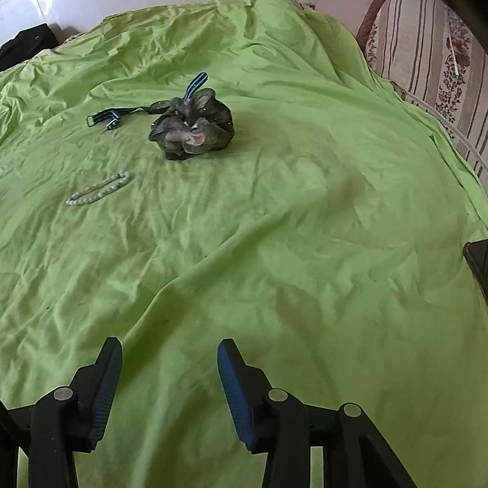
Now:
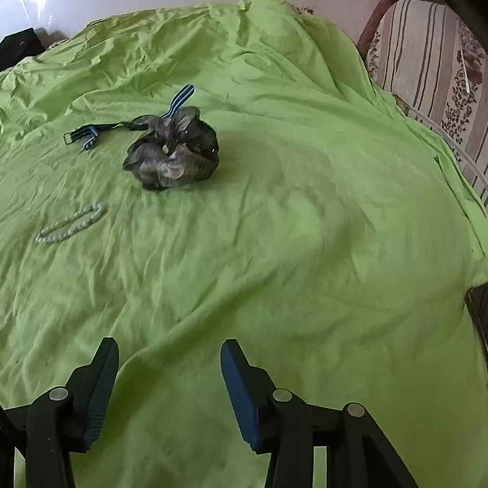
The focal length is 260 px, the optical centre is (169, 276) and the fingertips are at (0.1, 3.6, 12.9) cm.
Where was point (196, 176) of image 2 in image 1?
[214, 145]
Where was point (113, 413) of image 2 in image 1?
[143, 347]
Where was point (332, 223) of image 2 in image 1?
[336, 180]
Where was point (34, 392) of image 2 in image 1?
[66, 331]
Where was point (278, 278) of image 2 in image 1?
[292, 219]
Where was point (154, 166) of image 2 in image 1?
[179, 135]
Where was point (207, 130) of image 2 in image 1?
[223, 108]
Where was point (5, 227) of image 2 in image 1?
[33, 196]
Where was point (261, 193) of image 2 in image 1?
[272, 158]
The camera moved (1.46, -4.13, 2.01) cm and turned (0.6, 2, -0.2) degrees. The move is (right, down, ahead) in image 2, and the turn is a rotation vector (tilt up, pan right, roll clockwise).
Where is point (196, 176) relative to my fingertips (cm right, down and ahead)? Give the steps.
In image 1: (214, 145)
Lens distortion: too large to triangulate
Depth by eye ≈ 21.7 cm
Right of the camera ≈ 2.4 cm
Down from the camera ≈ -8.9 cm
From the fingertips = (right, down, depth) − fingertips = (2.4, -8.9, 21.7) − (0.1, 3.6, 12.9) = (2.3, -12.5, 8.8) cm
Is that point where the fingertips would close? no
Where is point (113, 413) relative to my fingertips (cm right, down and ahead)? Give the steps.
In image 1: (143, 347)
Lens distortion: too large to triangulate
Depth by eye ≈ 13.8 cm
Right of the camera ≈ -3.3 cm
Down from the camera ≈ 8.2 cm
From the fingertips = (right, down, depth) − fingertips = (-3.3, 8.2, 13.8) − (0.1, 3.6, 12.9) = (-3.4, 4.6, 0.9) cm
Is that point where the fingertips would close? no
